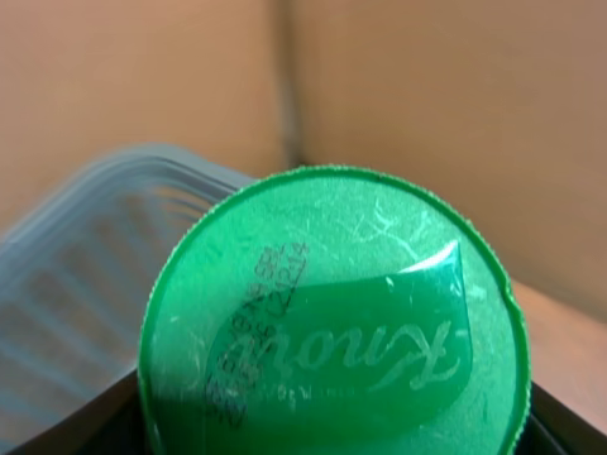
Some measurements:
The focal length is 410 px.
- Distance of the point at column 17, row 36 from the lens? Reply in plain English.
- Roughly 36.6cm.
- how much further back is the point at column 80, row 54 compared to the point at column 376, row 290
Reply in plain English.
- The point at column 80, row 54 is 34.3cm farther back.
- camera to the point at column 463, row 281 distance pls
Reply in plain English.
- Around 7.1cm.
